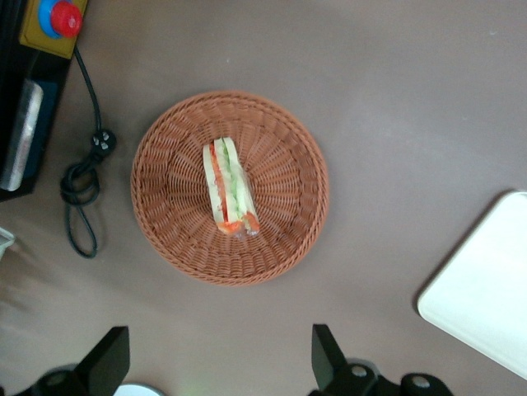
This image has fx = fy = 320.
### Which is the more compact object in reality, the sandwich or the basket at (165,240)?
the sandwich

### Considering only horizontal position, should the basket at (165,240) be moved right or left to be centred in the frame?
right

### Relative to the basket at (165,240), where is the sandwich at (229,186) along the camera's left/right, up/down and forward/back axes? (in millimeters)
108 millimetres to the right, 81 millimetres up, 59 millimetres back

